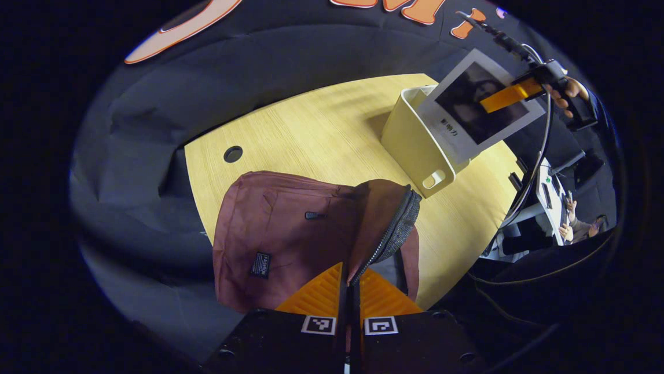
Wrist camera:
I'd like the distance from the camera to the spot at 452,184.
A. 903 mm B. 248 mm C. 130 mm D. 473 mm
D

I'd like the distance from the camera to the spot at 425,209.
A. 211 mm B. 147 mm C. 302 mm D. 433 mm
D

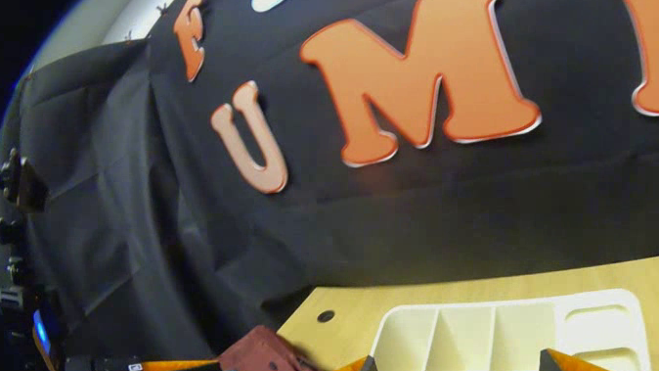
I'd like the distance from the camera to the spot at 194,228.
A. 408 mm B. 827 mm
B

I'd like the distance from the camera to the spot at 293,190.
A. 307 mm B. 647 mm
B

